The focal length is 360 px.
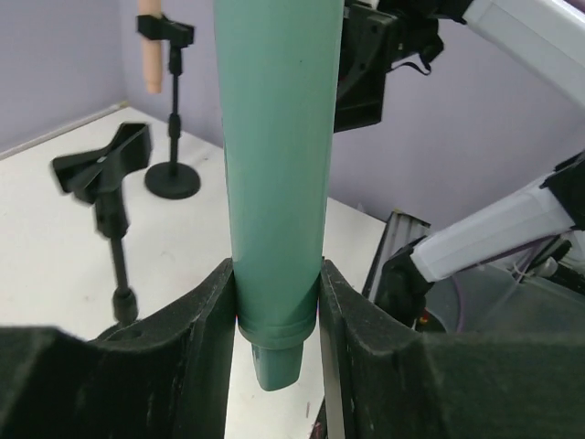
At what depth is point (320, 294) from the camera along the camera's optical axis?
130 millimetres

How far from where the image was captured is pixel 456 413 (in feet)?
0.103

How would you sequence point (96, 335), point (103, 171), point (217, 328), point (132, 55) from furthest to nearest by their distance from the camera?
point (132, 55)
point (96, 335)
point (103, 171)
point (217, 328)

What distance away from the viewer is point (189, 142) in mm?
852

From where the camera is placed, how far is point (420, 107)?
69.3 centimetres

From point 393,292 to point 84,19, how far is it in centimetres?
80.5

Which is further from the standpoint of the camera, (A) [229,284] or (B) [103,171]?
(B) [103,171]

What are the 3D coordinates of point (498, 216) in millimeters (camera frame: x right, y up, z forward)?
(230, 8, 401)

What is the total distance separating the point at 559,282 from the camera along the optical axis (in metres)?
0.797

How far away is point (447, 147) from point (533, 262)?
0.988 ft

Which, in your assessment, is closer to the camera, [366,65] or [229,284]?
[229,284]

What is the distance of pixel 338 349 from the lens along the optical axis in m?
0.079

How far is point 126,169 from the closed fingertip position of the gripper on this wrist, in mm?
181

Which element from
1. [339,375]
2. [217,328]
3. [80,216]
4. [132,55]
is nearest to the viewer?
[339,375]

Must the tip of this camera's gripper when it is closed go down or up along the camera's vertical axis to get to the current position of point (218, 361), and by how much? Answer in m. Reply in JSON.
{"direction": "down", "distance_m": 0.021}

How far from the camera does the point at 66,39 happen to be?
28.01 inches

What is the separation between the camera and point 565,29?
0.314 m

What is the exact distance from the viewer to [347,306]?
0.093 metres

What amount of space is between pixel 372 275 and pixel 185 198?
394mm

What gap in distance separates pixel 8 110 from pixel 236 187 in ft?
2.591

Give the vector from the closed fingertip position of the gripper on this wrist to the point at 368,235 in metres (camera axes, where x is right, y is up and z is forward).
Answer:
(0.164, -0.006, 0.614)

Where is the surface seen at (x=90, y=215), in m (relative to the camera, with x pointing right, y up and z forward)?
(-0.354, 0.015, 0.616)

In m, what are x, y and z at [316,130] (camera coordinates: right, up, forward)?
(0.006, 0.025, 0.097)

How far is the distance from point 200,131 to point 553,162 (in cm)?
77.3

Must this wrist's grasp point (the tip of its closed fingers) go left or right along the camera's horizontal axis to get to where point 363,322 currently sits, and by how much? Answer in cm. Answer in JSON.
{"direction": "right", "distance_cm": 2.2}

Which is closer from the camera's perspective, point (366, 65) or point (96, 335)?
point (366, 65)
